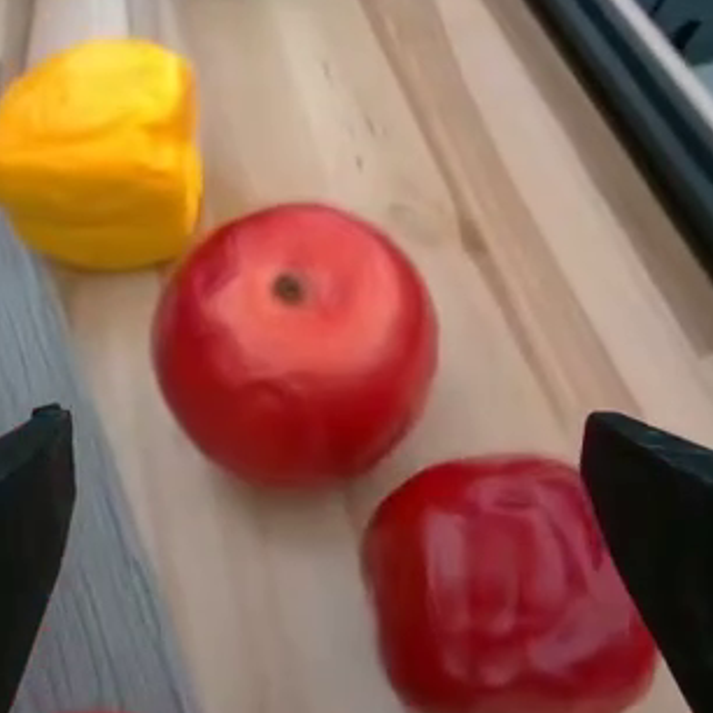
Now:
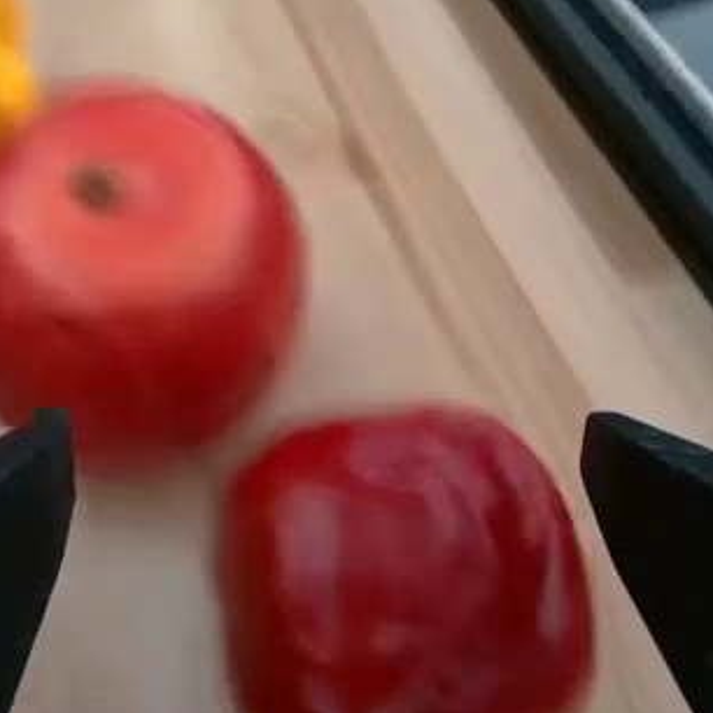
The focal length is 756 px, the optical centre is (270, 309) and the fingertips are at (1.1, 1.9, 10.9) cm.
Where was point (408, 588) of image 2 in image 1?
[520, 592]
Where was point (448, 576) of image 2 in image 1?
[549, 585]
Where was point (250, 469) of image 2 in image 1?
[394, 499]
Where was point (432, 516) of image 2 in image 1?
[536, 537]
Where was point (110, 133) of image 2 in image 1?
[295, 243]
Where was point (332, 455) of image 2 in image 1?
[458, 489]
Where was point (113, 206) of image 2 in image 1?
[298, 299]
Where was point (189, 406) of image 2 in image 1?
[346, 450]
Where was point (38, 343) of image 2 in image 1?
[244, 403]
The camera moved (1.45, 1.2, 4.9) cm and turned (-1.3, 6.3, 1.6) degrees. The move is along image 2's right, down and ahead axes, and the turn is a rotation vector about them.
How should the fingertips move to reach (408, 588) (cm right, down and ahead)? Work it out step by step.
In image 1: (520, 592)
Lens distortion: small
Corrected for the turn = (520, 592) rotated by (1.3, -6.3, -1.6) degrees = (436, 559)
Disparity in y = 559 - 588 = -29 px
Pixels from centre = 559 - 309 = 250 px
Depth = (focal length * move down - pixels from centre * move ahead) / disparity = (756 * 1.2 - 250 * 4.9) / (-29) = (907.2 - 1225) / (-29) = -317.8 / (-29) = 11.0 cm
Right of the camera = (x - centre x) * depth / focal length = (408 - 270) * 11.0 / 756 = 2.0 cm
Down from the camera = (y - centre y) * depth / focal length = (588 - 309) * 11.0 / 756 = 4.1 cm
From the fingertips = (right, down, depth) - fingertips = (2.0, 4.1, 11.0) - (1.1, 1.9, 10.9) = (0.9, 2.2, 0.1) cm
Between the fingers? no
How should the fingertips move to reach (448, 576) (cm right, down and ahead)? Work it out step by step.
In image 1: (549, 585)
Lens distortion: small
Corrected for the turn = (549, 585) rotated by (1.3, -6.3, -1.6) degrees = (463, 550)
Disparity in y = 550 - 576 = -26 px
Pixels from centre = 550 - 309 = 241 px
Depth = (focal length * move down - pixels from centre * move ahead) / disparity = (756 * 1.2 - 241 * 4.9) / (-26) = (907.2 - 1180.9) / (-26) = -273.7 / (-26) = 10.5 cm
Right of the camera = (x - centre x) * depth / focal length = (448 - 270) * 10.5 / 756 = 2.5 cm
Down from the camera = (y - centre y) * depth / focal length = (576 - 309) * 10.5 / 756 = 3.7 cm
From the fingertips = (right, down, depth) - fingertips = (2.5, 3.7, 10.5) - (1.1, 1.9, 10.9) = (1.4, 1.8, -0.4) cm
Between the fingers? maybe
